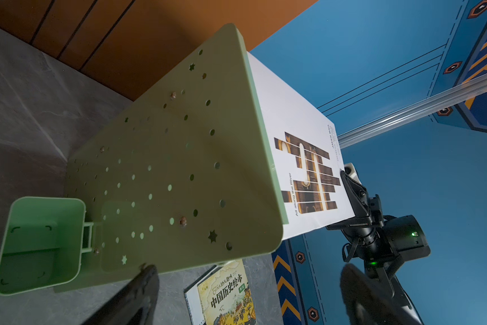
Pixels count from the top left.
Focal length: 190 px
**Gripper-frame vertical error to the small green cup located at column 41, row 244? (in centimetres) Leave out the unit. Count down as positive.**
12.2

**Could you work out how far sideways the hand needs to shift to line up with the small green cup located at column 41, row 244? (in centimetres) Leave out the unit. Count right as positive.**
-29.4

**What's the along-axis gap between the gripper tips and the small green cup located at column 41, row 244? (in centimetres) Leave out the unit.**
12.9

